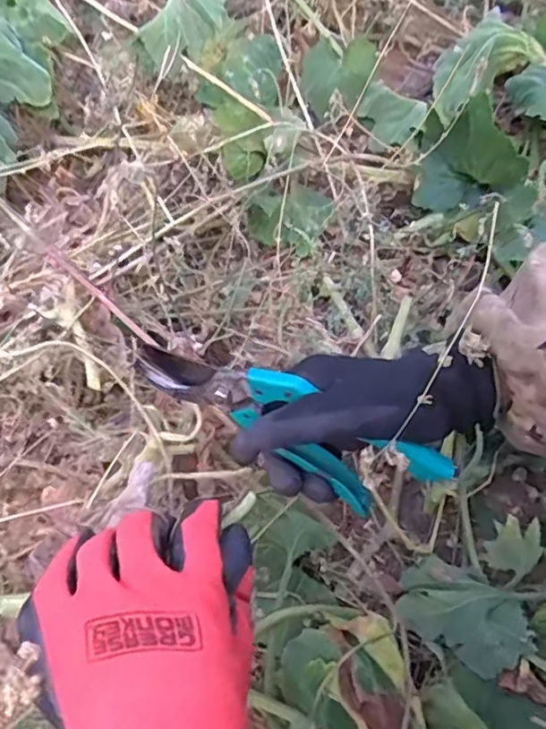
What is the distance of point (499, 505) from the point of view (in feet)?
2.00

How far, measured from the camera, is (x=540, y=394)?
0.30m

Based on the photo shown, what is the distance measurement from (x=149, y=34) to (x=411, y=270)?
39.7 cm

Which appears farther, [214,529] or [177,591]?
[214,529]

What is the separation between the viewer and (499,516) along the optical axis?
609mm

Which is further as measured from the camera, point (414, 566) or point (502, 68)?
point (502, 68)

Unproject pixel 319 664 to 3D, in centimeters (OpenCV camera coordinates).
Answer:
(3.7, 24.2, 47.0)

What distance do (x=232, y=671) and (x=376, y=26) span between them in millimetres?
915

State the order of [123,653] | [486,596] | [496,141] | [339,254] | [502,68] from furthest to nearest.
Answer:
[502,68] > [339,254] > [496,141] > [486,596] > [123,653]

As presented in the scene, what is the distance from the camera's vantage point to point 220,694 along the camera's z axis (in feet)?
0.78

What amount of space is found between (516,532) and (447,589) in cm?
7.9

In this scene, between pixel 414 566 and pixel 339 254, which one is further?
pixel 339 254

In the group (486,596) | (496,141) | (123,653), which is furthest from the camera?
(496,141)

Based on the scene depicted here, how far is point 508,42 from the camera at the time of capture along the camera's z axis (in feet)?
2.32

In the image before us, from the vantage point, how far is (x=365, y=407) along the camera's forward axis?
322 millimetres

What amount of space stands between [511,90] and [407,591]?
0.60 meters

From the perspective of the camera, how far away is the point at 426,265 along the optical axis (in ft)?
2.33

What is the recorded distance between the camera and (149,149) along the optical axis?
0.65 metres

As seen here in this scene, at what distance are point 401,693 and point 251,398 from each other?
28.9 cm

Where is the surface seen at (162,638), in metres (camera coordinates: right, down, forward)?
(-0.045, 0.112, 0.239)

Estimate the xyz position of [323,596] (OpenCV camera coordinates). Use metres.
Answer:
(0.049, 0.226, 0.566)

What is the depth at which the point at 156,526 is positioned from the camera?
0.28 meters

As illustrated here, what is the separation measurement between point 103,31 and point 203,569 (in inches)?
26.37
